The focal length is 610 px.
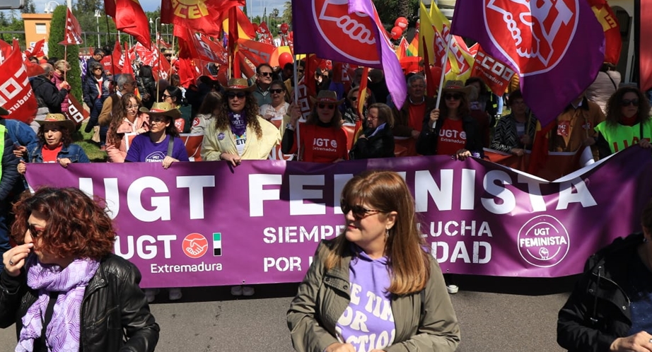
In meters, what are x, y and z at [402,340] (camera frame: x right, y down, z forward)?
(0.29, 0.64, 2.40)

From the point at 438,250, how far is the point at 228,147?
2.06m

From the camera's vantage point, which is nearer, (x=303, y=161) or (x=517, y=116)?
(x=303, y=161)

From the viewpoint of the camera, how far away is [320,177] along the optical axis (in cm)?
516

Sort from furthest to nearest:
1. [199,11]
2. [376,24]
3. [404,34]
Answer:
[404,34], [199,11], [376,24]

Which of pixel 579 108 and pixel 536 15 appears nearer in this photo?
pixel 536 15

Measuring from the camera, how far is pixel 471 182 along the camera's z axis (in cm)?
523

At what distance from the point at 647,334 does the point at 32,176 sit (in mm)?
4462

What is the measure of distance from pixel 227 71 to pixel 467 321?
735 centimetres

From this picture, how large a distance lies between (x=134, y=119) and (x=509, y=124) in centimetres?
453

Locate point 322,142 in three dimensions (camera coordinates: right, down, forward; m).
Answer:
(-0.03, -0.32, 5.78)

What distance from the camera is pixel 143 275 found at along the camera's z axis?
508 cm

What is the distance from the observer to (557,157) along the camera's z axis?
638 centimetres

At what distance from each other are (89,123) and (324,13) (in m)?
10.3

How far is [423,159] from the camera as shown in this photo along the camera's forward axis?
17.1 ft

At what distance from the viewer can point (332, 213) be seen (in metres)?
5.21

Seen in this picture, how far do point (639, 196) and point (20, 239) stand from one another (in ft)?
16.2

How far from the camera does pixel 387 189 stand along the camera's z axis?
2.39 metres

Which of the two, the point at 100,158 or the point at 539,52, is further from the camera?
the point at 100,158

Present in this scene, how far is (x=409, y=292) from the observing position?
2.37 m

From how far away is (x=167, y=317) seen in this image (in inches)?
198

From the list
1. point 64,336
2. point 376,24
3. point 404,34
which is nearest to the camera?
point 64,336

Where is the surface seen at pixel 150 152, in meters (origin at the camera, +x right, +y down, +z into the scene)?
(-1.54, -0.21, 5.33)
